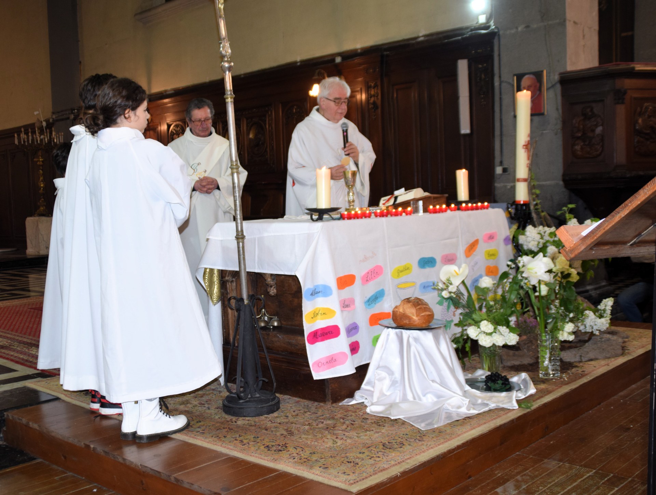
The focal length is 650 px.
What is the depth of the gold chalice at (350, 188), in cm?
347.1
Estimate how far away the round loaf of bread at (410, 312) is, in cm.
300.0
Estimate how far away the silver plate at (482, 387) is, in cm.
315.8
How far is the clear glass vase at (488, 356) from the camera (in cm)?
335.9
